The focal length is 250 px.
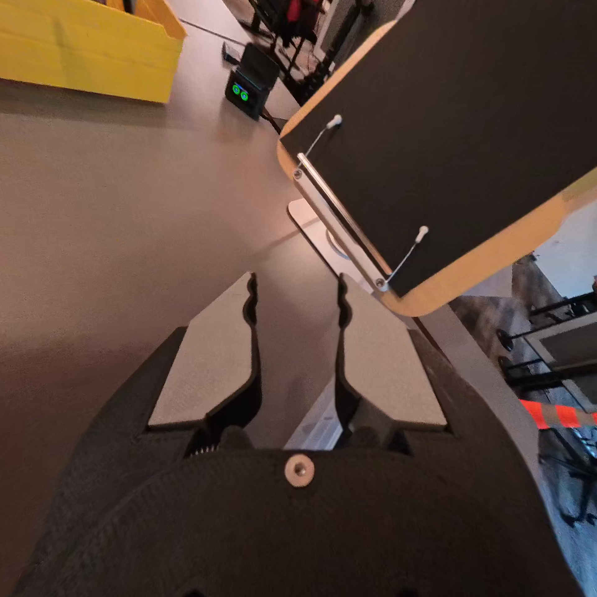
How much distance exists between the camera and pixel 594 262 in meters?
4.813

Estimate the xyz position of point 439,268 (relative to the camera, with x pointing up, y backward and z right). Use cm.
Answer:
(4.0, -33.7, 19.0)

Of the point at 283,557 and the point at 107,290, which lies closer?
the point at 283,557

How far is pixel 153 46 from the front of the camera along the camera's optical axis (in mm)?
326

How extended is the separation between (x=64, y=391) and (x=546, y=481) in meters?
2.932

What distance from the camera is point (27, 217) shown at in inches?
9.37

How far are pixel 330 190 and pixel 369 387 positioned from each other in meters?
0.339

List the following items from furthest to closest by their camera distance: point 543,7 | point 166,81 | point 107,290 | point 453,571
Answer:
1. point 166,81
2. point 543,7
3. point 107,290
4. point 453,571

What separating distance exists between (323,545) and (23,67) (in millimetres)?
498

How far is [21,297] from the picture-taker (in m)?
0.211

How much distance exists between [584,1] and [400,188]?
271 mm

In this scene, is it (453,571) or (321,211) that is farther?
(321,211)

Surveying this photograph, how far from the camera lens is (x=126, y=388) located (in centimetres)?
7.0

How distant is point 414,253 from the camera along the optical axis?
13.45 inches

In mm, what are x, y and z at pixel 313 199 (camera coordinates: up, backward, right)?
(137, -347, 21)

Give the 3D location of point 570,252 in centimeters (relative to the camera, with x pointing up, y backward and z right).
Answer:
(92.4, -498.1, 540.7)

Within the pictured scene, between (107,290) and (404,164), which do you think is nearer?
(107,290)

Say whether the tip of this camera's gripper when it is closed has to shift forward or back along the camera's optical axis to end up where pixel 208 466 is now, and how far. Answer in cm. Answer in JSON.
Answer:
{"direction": "back", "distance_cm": 10.2}

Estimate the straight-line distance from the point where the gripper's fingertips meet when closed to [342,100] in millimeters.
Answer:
321

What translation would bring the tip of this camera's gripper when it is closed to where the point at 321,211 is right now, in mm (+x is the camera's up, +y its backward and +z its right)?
(105, -194, 32)

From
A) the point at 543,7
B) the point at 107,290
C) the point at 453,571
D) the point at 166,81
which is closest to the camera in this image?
the point at 453,571

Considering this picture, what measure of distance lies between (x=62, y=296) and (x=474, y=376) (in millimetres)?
692

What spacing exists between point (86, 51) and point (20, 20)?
5.6cm

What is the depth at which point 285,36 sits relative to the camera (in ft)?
6.787

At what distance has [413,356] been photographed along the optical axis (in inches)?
3.19

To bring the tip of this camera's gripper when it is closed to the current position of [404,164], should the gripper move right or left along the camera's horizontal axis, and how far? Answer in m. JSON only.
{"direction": "right", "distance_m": 0.141}

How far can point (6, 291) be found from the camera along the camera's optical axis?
0.207 m
